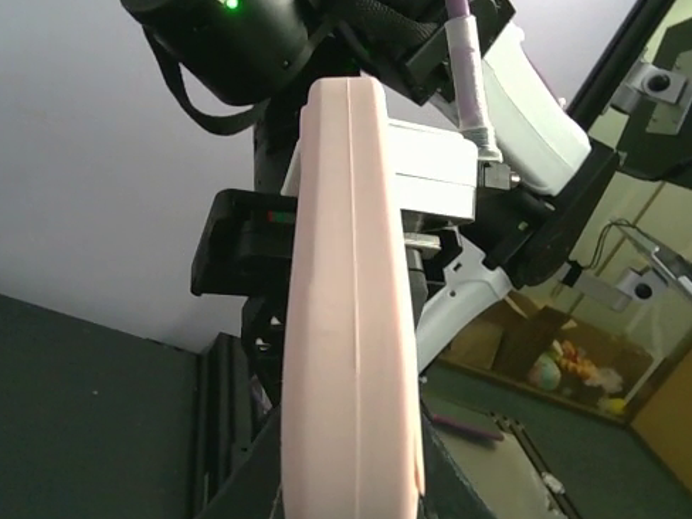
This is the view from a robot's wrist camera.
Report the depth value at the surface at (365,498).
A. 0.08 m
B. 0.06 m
B
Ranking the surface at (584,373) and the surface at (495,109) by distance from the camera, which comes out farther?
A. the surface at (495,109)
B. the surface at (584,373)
B
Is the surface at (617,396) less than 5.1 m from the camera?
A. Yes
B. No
A
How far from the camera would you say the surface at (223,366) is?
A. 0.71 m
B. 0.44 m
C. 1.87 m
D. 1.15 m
A
